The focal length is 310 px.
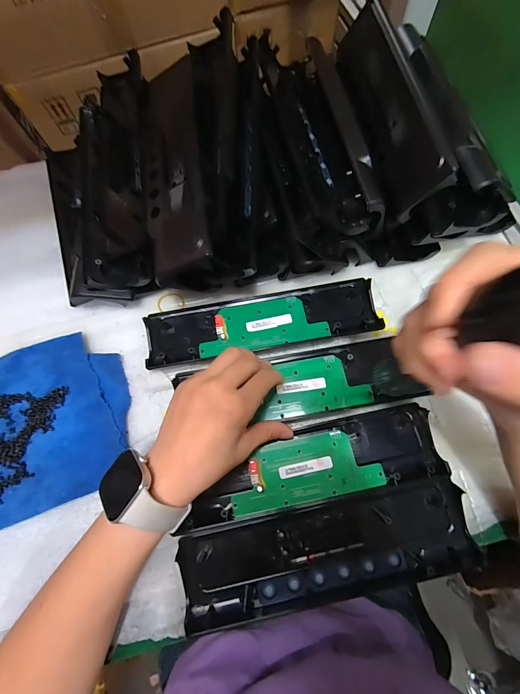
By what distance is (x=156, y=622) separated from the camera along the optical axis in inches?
10.34

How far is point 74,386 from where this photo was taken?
32.8 centimetres

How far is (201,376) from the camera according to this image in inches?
10.20

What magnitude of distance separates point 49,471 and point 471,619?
1.163 meters

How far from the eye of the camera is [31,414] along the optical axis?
0.322 m

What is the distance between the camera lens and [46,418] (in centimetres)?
31.9

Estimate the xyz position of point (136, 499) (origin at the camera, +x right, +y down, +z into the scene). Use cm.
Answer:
(-8.4, 10.3, 21.2)

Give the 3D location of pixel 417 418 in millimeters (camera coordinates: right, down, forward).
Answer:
(152, 68, 303)

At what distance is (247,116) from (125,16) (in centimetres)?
66.3

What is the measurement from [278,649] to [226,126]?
51.5 cm

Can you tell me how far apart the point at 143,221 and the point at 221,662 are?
0.460 meters

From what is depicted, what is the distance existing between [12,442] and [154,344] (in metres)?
0.167

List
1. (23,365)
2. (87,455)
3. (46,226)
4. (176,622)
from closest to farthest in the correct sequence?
(176,622) < (87,455) < (23,365) < (46,226)

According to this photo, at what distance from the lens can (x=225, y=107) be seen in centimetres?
29.4

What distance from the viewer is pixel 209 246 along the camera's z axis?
0.263m

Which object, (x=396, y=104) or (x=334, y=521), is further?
(x=396, y=104)

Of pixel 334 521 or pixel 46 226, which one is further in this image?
pixel 46 226

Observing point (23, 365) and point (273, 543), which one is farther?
point (23, 365)

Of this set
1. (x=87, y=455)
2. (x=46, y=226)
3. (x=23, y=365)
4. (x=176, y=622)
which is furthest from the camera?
(x=46, y=226)

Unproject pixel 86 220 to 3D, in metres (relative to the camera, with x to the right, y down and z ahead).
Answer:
(-0.190, -0.138, 0.343)

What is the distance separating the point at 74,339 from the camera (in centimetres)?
34.5

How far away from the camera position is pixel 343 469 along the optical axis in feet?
0.937

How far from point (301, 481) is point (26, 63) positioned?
1002 millimetres
